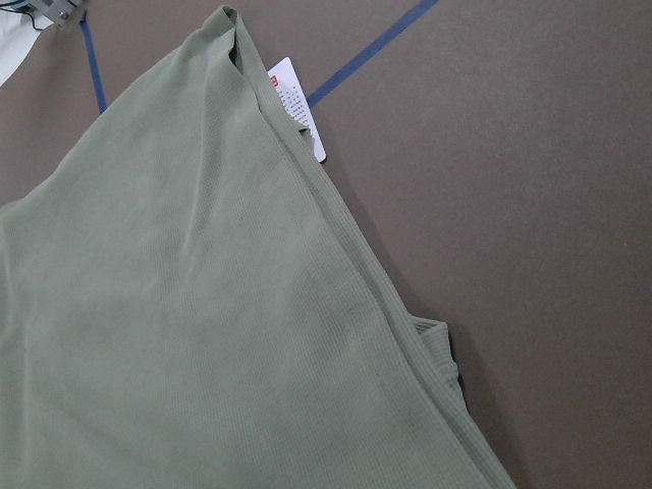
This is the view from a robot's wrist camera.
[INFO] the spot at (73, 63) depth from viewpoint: 53 cm
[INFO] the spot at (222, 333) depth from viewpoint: 29 cm
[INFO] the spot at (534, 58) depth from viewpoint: 25 cm
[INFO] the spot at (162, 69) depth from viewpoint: 43 cm
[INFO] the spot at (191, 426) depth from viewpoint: 28 cm
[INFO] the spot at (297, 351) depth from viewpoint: 26 cm
